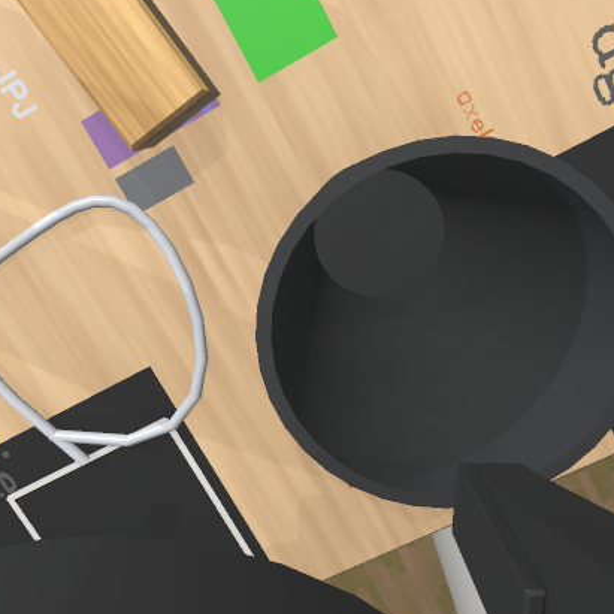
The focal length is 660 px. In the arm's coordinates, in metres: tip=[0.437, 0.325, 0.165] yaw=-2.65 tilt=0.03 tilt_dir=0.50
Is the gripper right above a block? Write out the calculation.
Block: at (108, 30)
Spot straight below the gripper: (258, 278)
Gap right in the picture ≈ -0.043 m
Gap up in the picture ≈ 0.083 m
Picture right, in the arm's axes = (cos(yaw), sin(yaw)) = (cos(-2.65), sin(-2.65)) = (-0.882, -0.472)
Picture up, in the arm's axes = (-sin(yaw), cos(yaw)) = (0.472, -0.882)
Move = gap right · picture right + gap up · picture up = -0.043 · (-0.882, -0.472) + 0.083 · (0.472, -0.882) = (0.077, -0.053) m
New position = tip + move = (0.437, 0.325) + (0.077, -0.053) = (0.514, 0.272) m
Distance to move = √(0.077² + (-0.053)²) = 0.093 m
Lined up (within 0.02 m)? 0.093 ≥ 0.02, so no
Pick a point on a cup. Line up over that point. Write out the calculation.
Cup: at (453, 317)
Spot straight below the gripper: (258, 278)
Gap right in the picture ≈ 0.061 m
Gap up in the picture ≈ 0.000 m
Picture right, in the arm's axes = (cos(yaw), sin(yaw)) = (cos(-2.65), sin(-2.65)) = (-0.882, -0.472)
Picture up, in the arm's axes = (-sin(yaw), cos(yaw)) = (0.472, -0.882)
Move = gap right · picture right + gap up · picture up = 0.061 · (-0.882, -0.472) + 0.000 · (0.472, -0.882) = (-0.054, -0.029) m
New position = tip + move = (0.437, 0.325) + (-0.054, -0.029) = (0.383, 0.296) m
Distance to move = √((-0.054)² + (-0.029)²) = 0.061 m
Lined up before moving (within 0.02 m)? 0.061 ≥ 0.02, so no
